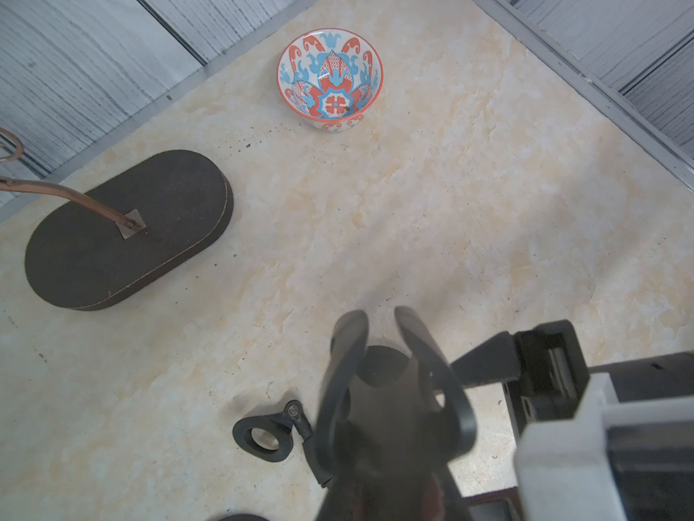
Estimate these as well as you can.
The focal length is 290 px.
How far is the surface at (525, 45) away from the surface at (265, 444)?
Approximately 61.0 centimetres
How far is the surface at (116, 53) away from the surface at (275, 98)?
Approximately 17.7 centimetres
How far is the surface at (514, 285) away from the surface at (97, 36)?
Approximately 53.7 centimetres
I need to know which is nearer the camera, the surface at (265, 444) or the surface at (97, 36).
The surface at (265, 444)
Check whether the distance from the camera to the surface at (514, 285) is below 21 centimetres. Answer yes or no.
No
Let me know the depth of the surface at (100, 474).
Approximately 31.0 centimetres
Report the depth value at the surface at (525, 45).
Approximately 42.6 centimetres
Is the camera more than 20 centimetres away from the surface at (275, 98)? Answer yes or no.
Yes
